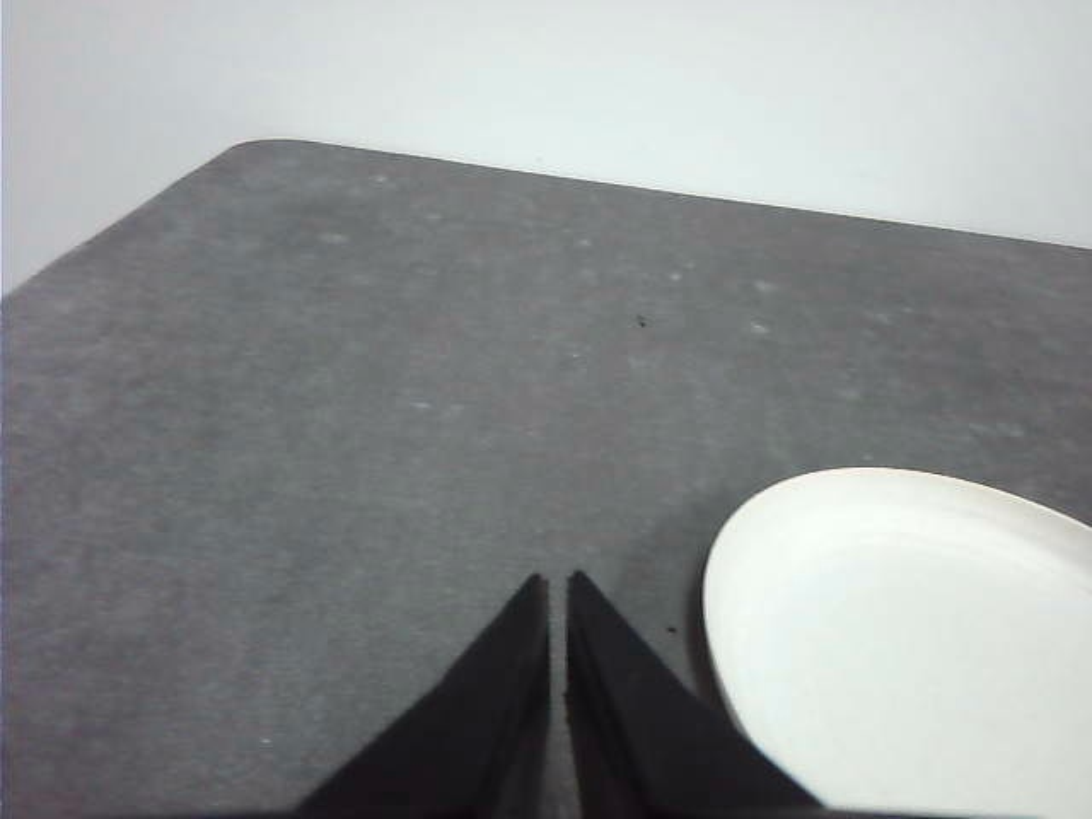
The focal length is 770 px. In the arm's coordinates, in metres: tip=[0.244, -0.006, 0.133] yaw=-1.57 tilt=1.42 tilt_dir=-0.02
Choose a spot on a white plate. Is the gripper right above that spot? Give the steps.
White plate: at (905, 649)
Going straight down, the gripper lands: below the image
Error right in the image ≈ 0.139 m
Error up in the image ≈ 0.111 m
Image right, in the arm's axes = (cos(yaw), sin(yaw)) = (cos(-1.57), sin(-1.57)) = (0.001, -1.000)
Image up, in the arm's axes = (-sin(yaw), cos(yaw)) = (1.000, 0.001)
Move = error right * image right + error up * image up = 0.139 * (0.001, -1.000) + 0.111 * (1.000, 0.001) = (0.111, -0.139) m
New position = tip + move = (0.244, -0.006) + (0.111, -0.139) = (0.355, -0.145) m
Length of the move = sqrt(0.111^2 + (-0.139)^2) = 0.178 m
Lined up (within 0.02 m)? 0.178 >= 0.02, so no
